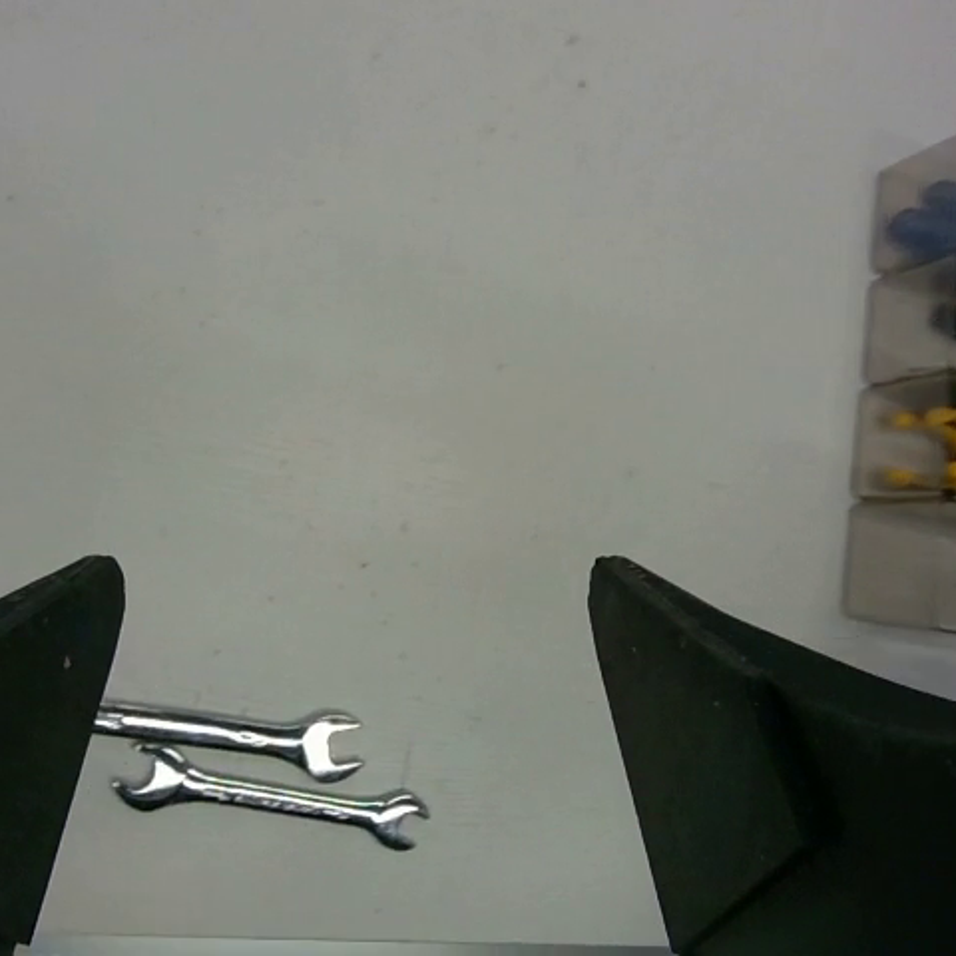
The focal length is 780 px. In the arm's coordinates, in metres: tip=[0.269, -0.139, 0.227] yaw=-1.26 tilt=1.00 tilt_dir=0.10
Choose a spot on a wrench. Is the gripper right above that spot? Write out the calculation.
Wrench: at (176, 781)
Spot straight below the gripper: (218, 559)
Offset right in the image ≈ -0.018 m
Offset up in the image ≈ -0.103 m
Image right, in the arm's axes = (cos(yaw), sin(yaw)) = (cos(-1.26), sin(-1.26)) = (0.306, -0.952)
Image up, in the arm's axes = (-sin(yaw), cos(yaw)) = (0.952, 0.306)
Move = offset right × image right + offset up × image up = -0.018 × (0.306, -0.952) + (-0.103) × (0.952, 0.306) = (-0.104, -0.014) m
New position = tip + move = (0.269, -0.139) + (-0.104, -0.014) = (0.165, -0.153) m
Distance to move = √((-0.104)² + (-0.014)²) = 0.105 m
Lined up (within 0.02 m)? 0.105 ≥ 0.02, so no
